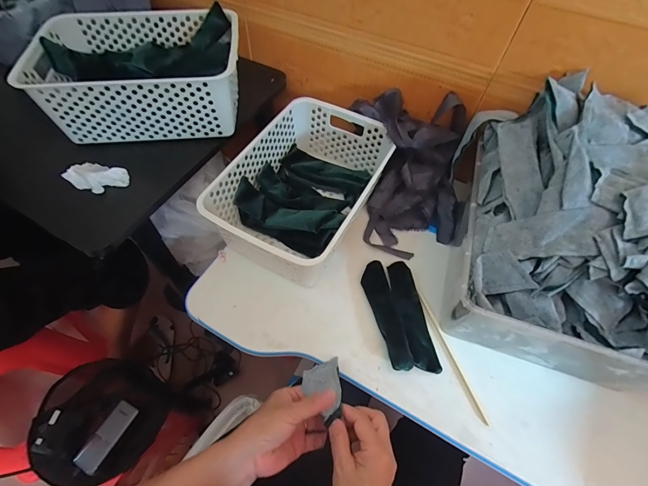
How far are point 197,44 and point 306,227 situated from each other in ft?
1.291

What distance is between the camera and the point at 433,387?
442 mm

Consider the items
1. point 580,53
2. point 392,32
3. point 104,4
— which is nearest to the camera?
point 580,53

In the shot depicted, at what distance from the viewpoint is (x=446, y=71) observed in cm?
54.8

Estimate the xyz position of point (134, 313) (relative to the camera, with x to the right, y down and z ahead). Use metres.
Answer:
(-0.500, 0.187, 0.818)

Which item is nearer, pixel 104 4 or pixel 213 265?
pixel 213 265

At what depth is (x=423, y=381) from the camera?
1.464ft

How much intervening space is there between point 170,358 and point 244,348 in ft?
2.350

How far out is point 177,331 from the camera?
1.039m

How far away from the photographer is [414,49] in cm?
55.1

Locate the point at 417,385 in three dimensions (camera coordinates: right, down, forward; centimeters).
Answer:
(12.7, 19.7, 44.4)

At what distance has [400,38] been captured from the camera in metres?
0.550

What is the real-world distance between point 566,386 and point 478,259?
22.8 cm

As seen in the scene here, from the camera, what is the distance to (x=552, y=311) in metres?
0.381

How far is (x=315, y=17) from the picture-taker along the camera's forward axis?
59.7 cm

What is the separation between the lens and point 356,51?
1.970ft

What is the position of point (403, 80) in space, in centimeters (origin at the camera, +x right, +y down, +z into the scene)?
(13.8, -28.7, 58.8)

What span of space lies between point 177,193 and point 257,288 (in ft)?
0.660

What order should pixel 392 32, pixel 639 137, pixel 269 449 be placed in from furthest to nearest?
pixel 392 32, pixel 639 137, pixel 269 449

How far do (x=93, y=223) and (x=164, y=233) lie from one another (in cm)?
11.0

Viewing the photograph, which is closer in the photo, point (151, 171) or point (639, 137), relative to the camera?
point (639, 137)

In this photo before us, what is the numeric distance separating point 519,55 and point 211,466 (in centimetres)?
65.4
